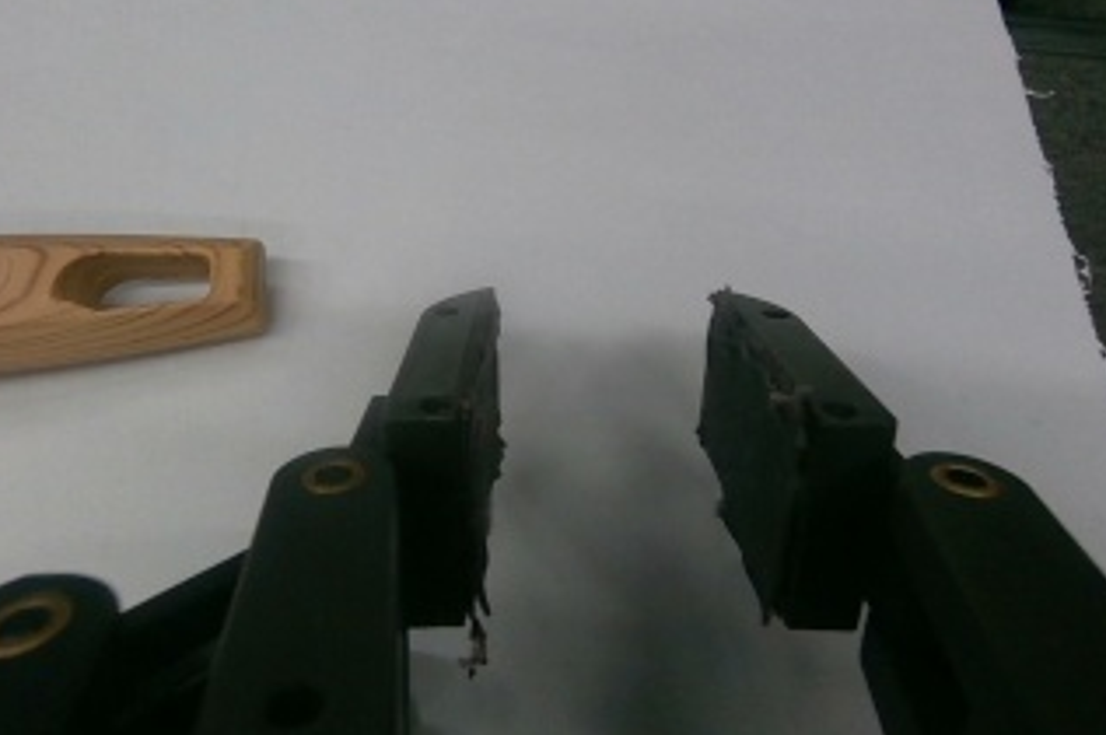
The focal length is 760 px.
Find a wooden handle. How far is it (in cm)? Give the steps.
Location: (12, 302)
Opposite edges: (22, 237), (29, 373)
Size in the image = sqrt((29 - 22)^2 + (373 - 237)^2) = 136 px
Physical size: about 2.3 cm
Depth = focal length * physical size / size in the image = 760 * 2.3 / 136 = 12.9 cm
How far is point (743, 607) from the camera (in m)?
0.11
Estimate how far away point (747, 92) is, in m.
0.17
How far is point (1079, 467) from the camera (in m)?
0.12
